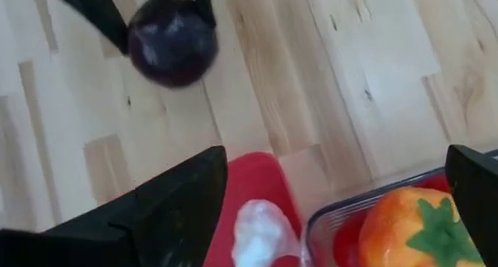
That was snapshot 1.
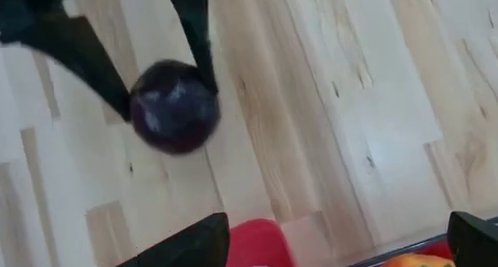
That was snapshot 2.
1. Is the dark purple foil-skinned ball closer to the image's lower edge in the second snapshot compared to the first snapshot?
Yes.
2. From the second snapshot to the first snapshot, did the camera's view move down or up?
Down.
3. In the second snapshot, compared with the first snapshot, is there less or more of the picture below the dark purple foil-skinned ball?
Less.
